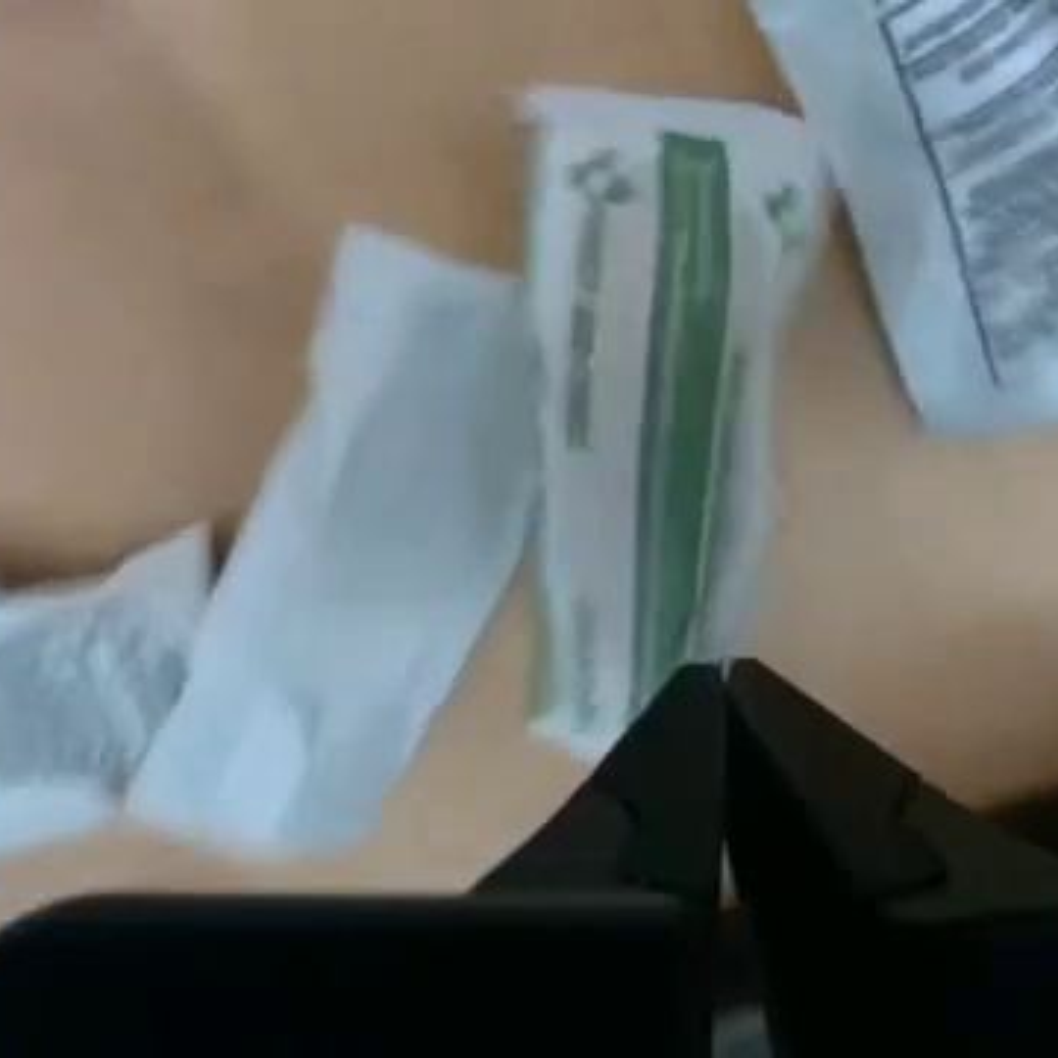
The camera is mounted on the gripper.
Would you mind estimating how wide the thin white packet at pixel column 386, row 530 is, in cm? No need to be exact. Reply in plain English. Roughly 3 centimetres.
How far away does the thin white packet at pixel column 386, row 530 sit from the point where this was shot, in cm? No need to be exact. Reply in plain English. The depth is 12 centimetres.
